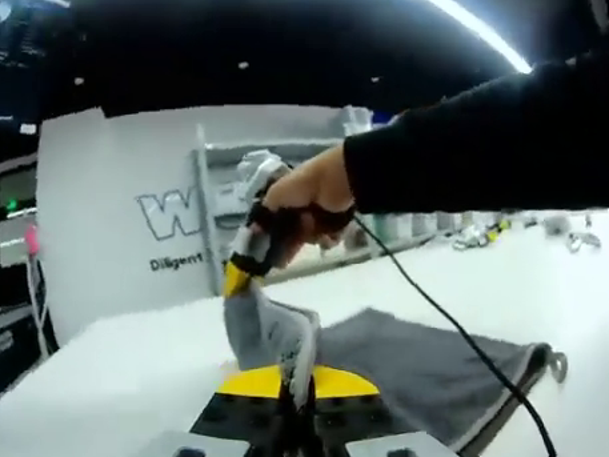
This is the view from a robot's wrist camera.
Question: From this vantage point, how far off is the surface at 163,241? Answer in meters.
Answer: 2.49 m

Question: From this vantage point, how far off is the surface at 391,41? Answer in meters.
Answer: 2.49 m

Question: From this vantage point, how far off is the surface at 141,232? Answer in meters.
Answer: 2.39 m

Question: From this vantage point, how far off is the surface at 155,285? Answer in meters.
Answer: 2.39 m

